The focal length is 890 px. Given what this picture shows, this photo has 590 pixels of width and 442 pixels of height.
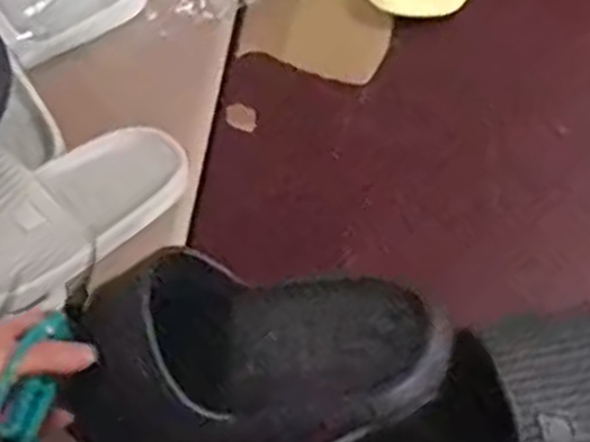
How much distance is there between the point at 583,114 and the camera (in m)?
0.832

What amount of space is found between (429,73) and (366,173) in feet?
0.391

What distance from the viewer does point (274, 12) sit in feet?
2.778

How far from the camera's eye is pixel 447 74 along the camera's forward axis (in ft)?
2.764

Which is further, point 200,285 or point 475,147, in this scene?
point 475,147

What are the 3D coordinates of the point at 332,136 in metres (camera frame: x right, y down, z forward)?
(0.034, -0.077, 0.818)

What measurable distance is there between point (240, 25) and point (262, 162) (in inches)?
5.48

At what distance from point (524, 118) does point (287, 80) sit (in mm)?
219

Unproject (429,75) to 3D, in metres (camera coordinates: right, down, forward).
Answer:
(0.125, -0.135, 0.842)

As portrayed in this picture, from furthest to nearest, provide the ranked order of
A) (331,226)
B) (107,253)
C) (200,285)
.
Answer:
(331,226), (107,253), (200,285)

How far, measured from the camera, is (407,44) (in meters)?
0.853

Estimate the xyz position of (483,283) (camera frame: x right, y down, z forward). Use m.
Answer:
(0.163, 0.055, 0.779)

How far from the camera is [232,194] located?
0.772m

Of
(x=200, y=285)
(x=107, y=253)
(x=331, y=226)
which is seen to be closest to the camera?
(x=200, y=285)

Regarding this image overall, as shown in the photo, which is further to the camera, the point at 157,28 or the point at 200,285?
the point at 157,28

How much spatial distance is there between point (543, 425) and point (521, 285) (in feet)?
0.972

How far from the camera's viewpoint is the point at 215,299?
53.1cm

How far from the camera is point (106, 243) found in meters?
0.687

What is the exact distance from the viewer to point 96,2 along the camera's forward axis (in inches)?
31.84

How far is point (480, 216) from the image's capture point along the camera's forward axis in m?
0.797

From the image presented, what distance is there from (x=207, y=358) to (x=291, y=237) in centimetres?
25.1

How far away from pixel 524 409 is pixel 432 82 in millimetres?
417

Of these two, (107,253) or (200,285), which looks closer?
(200,285)
